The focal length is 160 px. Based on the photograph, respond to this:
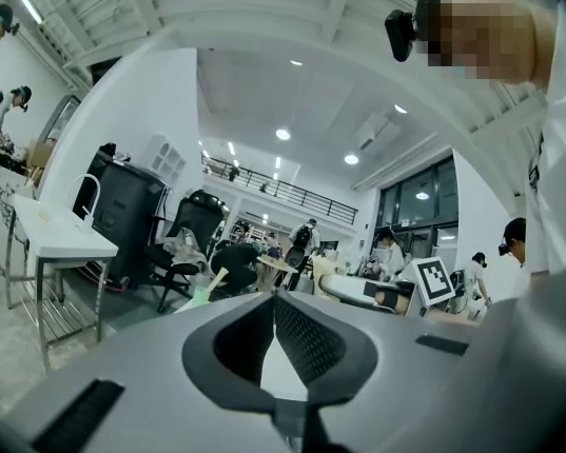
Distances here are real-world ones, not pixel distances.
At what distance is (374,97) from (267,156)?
5013 millimetres

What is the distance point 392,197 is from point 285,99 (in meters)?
5.545

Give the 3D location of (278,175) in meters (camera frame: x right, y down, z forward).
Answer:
(-0.196, -2.484, 7.440)

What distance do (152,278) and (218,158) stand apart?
7.053 meters

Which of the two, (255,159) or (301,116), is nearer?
(301,116)

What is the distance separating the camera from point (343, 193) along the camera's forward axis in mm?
7214

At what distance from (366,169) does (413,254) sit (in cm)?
416.1

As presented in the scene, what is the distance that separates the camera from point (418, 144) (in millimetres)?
3605

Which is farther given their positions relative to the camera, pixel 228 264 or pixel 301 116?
pixel 301 116

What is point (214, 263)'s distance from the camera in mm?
2022

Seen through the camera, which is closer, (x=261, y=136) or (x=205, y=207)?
(x=205, y=207)

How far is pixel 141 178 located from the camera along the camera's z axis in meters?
1.001

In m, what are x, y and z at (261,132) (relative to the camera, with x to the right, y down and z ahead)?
(-0.903, -4.120, 6.184)

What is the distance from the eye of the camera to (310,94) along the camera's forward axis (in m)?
4.132

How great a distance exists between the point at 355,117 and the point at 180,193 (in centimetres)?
593.1

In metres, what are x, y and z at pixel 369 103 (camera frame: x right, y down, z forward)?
(2.740, -3.738, 3.766)

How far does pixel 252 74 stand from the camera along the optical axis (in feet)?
12.309

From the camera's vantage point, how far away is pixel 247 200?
6627 millimetres

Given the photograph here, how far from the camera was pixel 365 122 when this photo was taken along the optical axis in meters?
4.347

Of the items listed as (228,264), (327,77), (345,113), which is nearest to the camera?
(228,264)

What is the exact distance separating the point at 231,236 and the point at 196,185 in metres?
2.555

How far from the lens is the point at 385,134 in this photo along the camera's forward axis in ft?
14.408

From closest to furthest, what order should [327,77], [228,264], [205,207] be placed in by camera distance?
[205,207] < [228,264] < [327,77]
